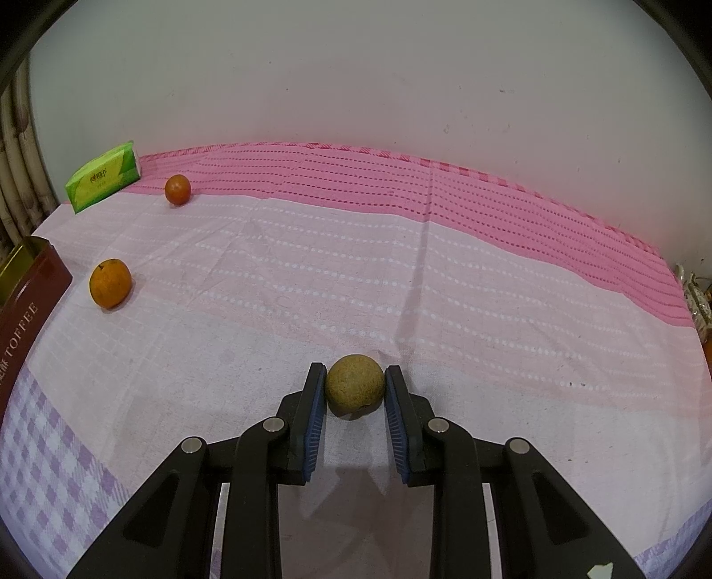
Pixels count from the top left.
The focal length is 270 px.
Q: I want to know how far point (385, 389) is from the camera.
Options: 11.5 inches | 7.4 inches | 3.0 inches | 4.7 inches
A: 4.7 inches
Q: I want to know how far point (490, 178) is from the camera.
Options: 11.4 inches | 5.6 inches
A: 11.4 inches
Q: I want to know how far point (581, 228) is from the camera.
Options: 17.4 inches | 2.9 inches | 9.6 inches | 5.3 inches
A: 9.6 inches
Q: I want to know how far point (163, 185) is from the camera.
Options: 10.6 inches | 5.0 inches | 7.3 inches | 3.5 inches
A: 10.6 inches
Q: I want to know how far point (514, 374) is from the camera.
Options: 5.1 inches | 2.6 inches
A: 5.1 inches
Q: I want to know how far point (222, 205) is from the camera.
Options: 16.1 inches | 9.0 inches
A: 9.0 inches
